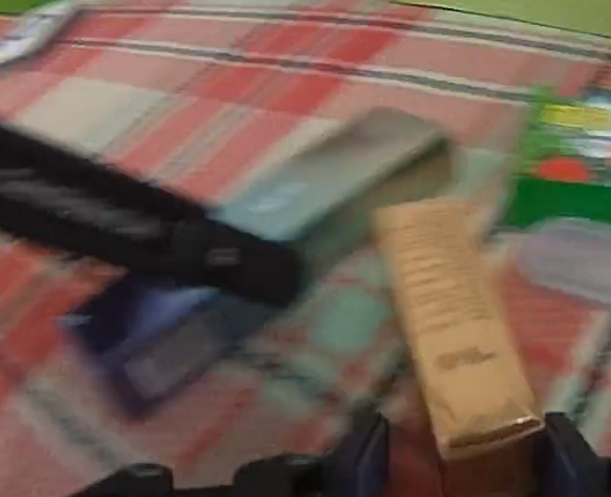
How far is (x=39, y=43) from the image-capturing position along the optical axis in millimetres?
470

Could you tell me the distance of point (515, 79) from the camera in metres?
0.289

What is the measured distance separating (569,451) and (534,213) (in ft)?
0.396

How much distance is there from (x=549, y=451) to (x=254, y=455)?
0.088m

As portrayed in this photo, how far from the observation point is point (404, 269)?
0.157 meters

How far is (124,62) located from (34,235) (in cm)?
33.0

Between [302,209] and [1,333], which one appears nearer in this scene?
[302,209]

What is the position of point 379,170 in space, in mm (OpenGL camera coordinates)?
(24, 25, -222)

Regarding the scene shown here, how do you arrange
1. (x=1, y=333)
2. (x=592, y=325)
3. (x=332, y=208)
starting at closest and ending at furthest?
(x=592, y=325), (x=332, y=208), (x=1, y=333)

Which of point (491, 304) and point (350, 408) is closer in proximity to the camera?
point (491, 304)

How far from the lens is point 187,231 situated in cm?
13.5

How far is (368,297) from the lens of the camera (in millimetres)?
209

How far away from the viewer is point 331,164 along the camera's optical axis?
232 mm

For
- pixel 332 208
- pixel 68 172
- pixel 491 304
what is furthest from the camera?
pixel 332 208

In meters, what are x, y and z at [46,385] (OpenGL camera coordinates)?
(-0.087, -0.044, -0.214)

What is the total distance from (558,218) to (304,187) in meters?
0.082

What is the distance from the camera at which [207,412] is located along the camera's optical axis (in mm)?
190

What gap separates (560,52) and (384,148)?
0.127 metres

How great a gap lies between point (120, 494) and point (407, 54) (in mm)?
285

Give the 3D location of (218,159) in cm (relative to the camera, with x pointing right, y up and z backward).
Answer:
(-3.8, 3.8, -29.9)

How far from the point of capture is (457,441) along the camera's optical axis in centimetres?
12.0

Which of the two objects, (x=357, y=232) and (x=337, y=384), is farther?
(x=357, y=232)

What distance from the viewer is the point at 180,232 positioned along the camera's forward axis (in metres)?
0.134
